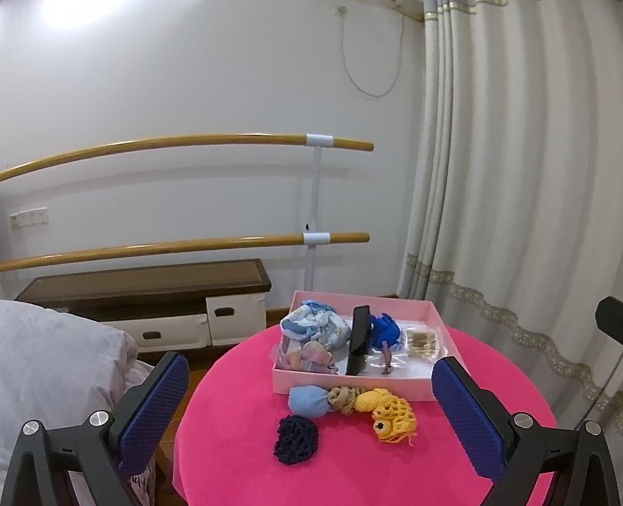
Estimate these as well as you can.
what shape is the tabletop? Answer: Round
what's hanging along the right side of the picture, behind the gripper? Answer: It's a long, light-colored curtain with a decorative trim band.
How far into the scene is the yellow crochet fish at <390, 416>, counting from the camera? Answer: 30.3 centimetres
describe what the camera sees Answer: A robot gripper's view of a bedroom, with an open box of small items and some yarn-like bundles on a covered table, and a bed, cabinet, wall rails and curtain around it.
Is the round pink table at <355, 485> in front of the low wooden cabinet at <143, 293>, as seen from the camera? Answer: yes
